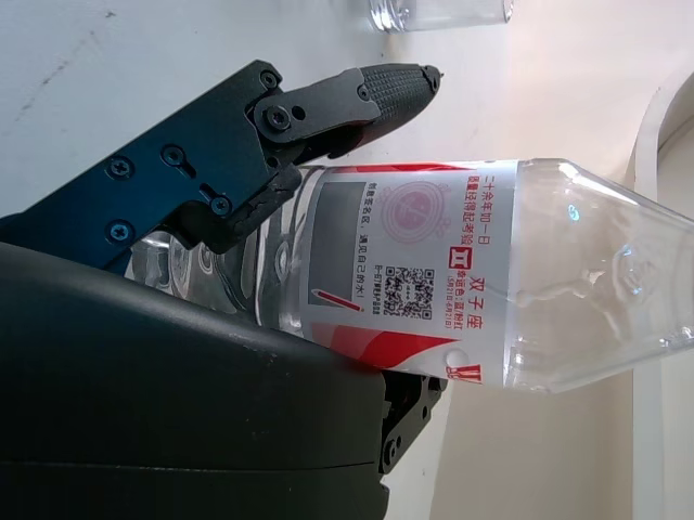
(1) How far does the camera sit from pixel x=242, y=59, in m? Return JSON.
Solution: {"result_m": 0.179}
